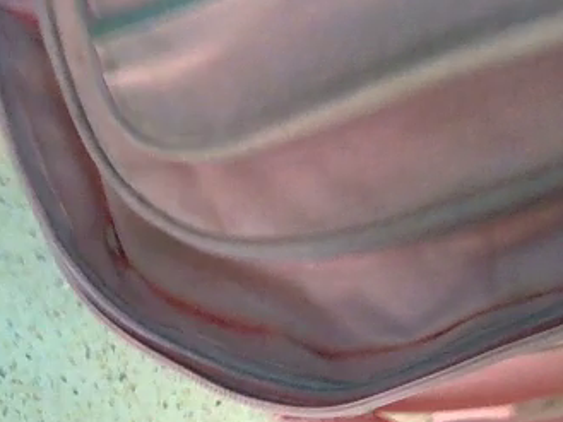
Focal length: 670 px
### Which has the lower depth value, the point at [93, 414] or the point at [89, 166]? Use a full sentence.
Checking the point at [93, 414] against the point at [89, 166], the one with less depth is the point at [89, 166].

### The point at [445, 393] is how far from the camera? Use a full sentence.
The camera sees the point at [445, 393] at a depth of 18.1 cm.

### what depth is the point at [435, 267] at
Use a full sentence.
The range from the camera to the point at [435, 267] is 18.4 cm.

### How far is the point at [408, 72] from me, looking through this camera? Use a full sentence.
The point at [408, 72] sits 18.6 cm from the camera.

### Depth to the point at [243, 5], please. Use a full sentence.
The distance between the lens and the point at [243, 5] is 20.4 cm.

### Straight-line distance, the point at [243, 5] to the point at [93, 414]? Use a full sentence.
Going straight from the point at [243, 5] to the point at [93, 414] covers 17.8 cm.

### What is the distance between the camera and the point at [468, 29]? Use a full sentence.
Along the camera's viewing axis, the point at [468, 29] is 18.0 cm out.

